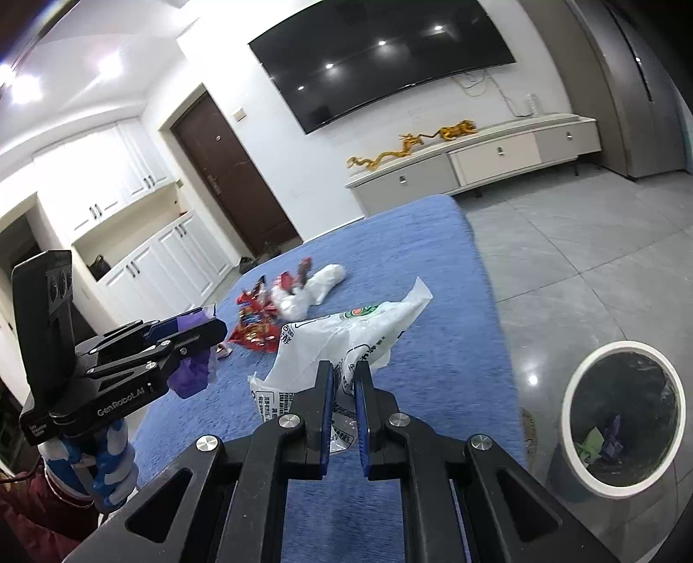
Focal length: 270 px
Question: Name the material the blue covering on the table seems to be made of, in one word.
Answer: Fabric

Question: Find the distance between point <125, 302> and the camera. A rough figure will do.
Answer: 1.6 meters

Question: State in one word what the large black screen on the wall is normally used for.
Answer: Viewing

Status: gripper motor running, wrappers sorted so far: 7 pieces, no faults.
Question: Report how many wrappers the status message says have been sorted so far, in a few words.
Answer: 7 pieces

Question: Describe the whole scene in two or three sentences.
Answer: A gripper holds a crumpled white wrapper above a blue-covered surface, with red and white wrappers lying further back. A second hand-held gripper on the left holds something purple, and a round bin with a dark liner stands on the grey tiled floor to the right. Behind them are a wall-mounted TV, a low cabinet with a golden dragon-like ornament, a brown door and white cupboards.

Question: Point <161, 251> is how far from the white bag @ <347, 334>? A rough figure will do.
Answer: 2.6 meters

